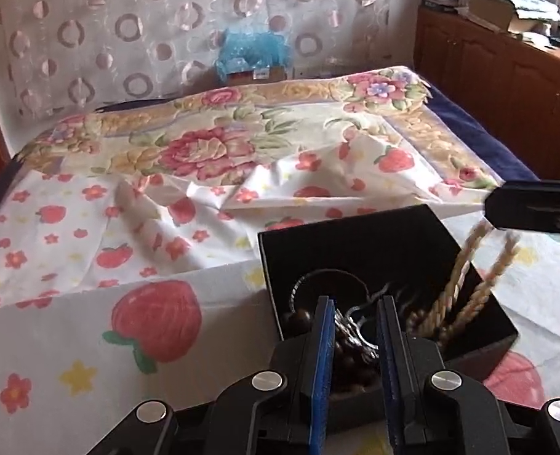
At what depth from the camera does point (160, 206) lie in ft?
2.556

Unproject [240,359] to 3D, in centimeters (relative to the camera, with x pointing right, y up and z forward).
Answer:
(-2.9, -8.8, 24.6)

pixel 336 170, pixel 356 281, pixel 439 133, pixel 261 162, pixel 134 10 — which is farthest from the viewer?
pixel 134 10

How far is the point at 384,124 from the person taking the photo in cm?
108.7

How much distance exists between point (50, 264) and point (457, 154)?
39.70 inches

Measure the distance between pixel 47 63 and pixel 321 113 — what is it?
153.0 cm

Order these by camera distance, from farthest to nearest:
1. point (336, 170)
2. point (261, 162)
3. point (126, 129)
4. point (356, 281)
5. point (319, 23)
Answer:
point (319, 23)
point (126, 129)
point (261, 162)
point (336, 170)
point (356, 281)

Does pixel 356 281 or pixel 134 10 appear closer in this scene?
pixel 356 281

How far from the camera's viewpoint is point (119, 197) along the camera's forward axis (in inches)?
34.12

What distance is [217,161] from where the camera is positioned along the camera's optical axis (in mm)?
974

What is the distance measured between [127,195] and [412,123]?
837 millimetres

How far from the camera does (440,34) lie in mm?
1722

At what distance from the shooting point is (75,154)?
100.5cm

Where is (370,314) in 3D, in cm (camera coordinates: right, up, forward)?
(6.1, -6.0, 24.9)

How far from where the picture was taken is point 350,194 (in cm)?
81.3

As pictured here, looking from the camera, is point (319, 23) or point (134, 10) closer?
point (134, 10)

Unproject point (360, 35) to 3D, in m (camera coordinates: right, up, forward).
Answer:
(0.408, 1.056, 1.858)

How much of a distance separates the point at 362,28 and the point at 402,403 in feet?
6.973

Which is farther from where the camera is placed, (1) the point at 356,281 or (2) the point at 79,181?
(2) the point at 79,181

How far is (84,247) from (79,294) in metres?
0.483

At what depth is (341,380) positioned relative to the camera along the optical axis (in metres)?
0.218

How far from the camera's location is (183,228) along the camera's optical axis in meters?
0.767

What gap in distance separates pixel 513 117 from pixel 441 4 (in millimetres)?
833
